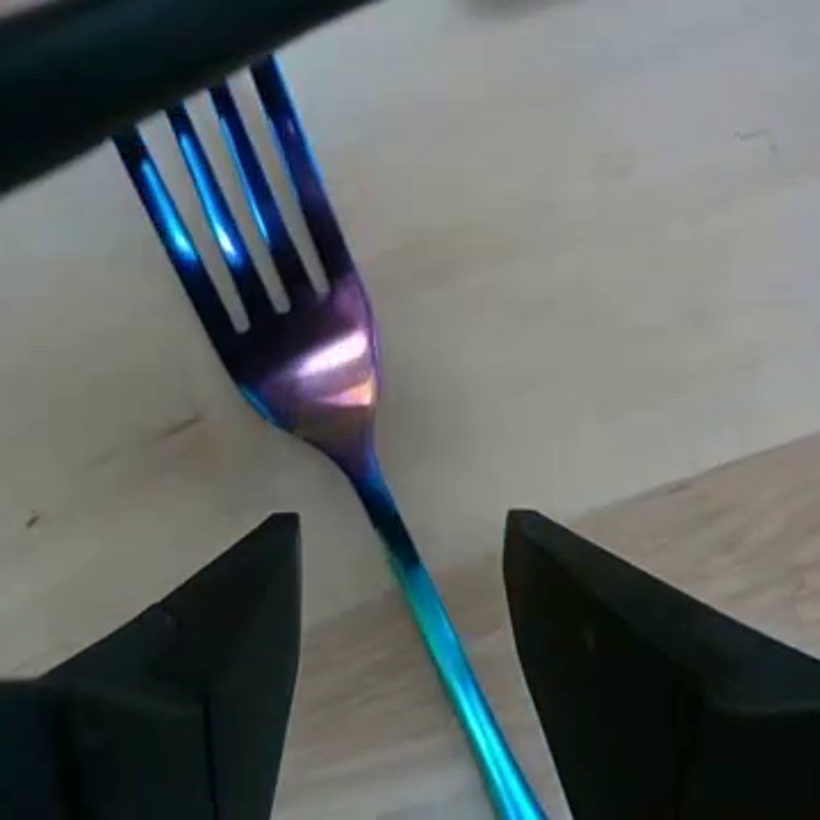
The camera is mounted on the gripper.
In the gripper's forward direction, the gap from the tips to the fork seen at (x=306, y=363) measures 1.4 centimeters.
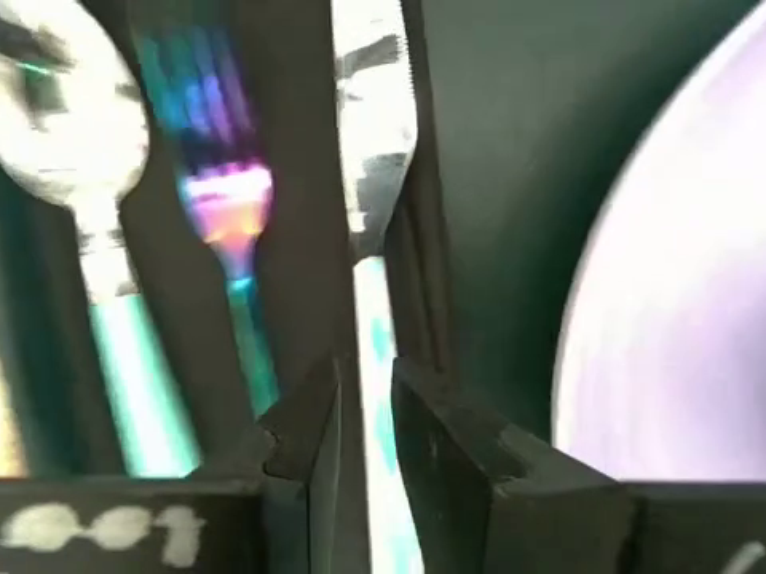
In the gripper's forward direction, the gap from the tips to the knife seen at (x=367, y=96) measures 5.4 centimeters.
